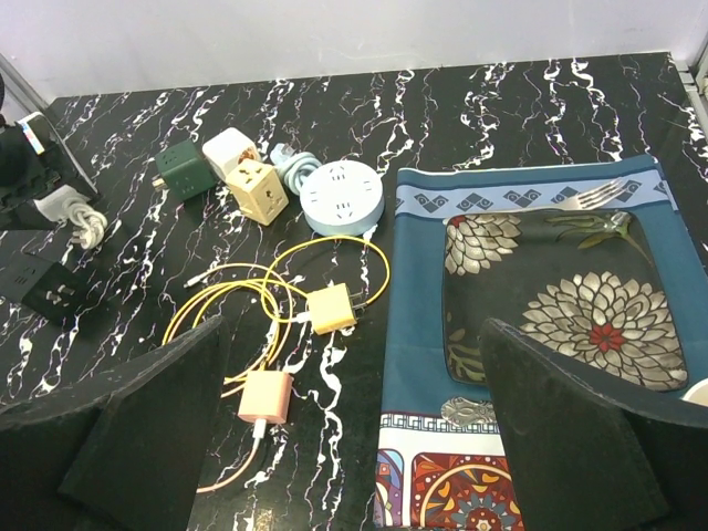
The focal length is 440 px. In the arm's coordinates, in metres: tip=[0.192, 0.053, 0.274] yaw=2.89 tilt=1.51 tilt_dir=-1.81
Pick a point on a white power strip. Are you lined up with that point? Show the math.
White power strip: pixel (343, 193)
Going straight down, the gripper lands at: (418, 477)
Error right in the picture ~ -0.059 m
Error up in the picture ~ 0.311 m
Picture right, in the arm's axes = (cos(yaw), sin(yaw)) = (cos(2.89), sin(2.89)) = (-0.969, 0.249)
Picture up, in the arm's axes = (-sin(yaw), cos(yaw)) = (-0.249, -0.969)
Move = error right * picture right + error up * picture up = -0.059 * (-0.969, 0.249) + 0.311 * (-0.249, -0.969) = (-0.020, -0.316) m
Goal = tip + move = (0.192, 0.053) + (-0.020, -0.316) = (0.172, -0.263) m
Length of the move = sqrt((-0.020)**2 + (-0.316)**2) = 0.317 m
Lined up (within 0.02 m)? 0.317 >= 0.02, so no
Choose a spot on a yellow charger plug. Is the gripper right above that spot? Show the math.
Yellow charger plug: pixel (330, 310)
Going straight down, the gripper lands at: (418, 477)
Error right in the picture ~ -0.072 m
Error up in the picture ~ 0.153 m
Picture right, in the arm's axes = (cos(yaw), sin(yaw)) = (cos(2.89), sin(2.89)) = (-0.969, 0.249)
Picture up, in the arm's axes = (-sin(yaw), cos(yaw)) = (-0.249, -0.969)
Move = error right * picture right + error up * picture up = -0.072 * (-0.969, 0.249) + 0.153 * (-0.249, -0.969) = (0.032, -0.166) m
Goal = tip + move = (0.192, 0.053) + (0.032, -0.166) = (0.224, -0.113) m
Length of the move = sqrt(0.032**2 + (-0.166)**2) = 0.169 m
Lined up (within 0.02 m)? 0.169 >= 0.02, so no
